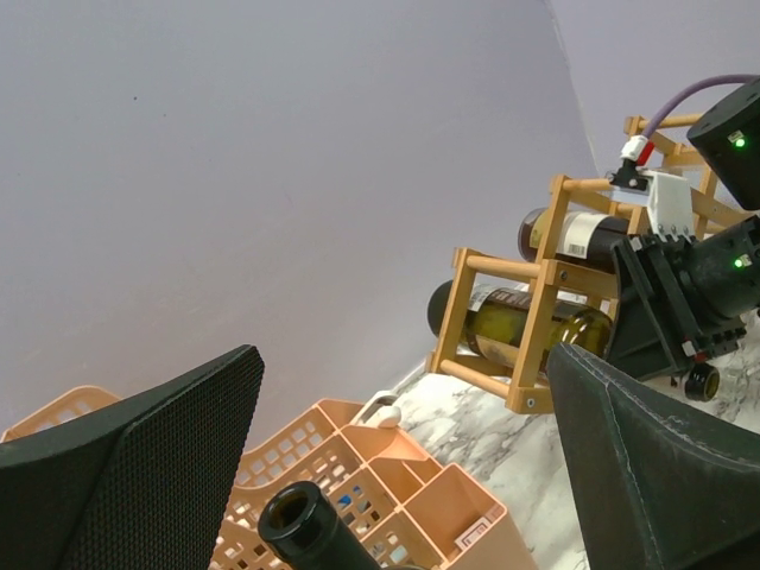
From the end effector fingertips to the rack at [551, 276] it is 0.277 meters.
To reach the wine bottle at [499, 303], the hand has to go right.
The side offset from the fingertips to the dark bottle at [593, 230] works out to 0.186 meters to the right.
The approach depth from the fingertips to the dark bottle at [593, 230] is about 0.321 meters.
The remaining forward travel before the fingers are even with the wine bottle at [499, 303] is 0.227 meters.
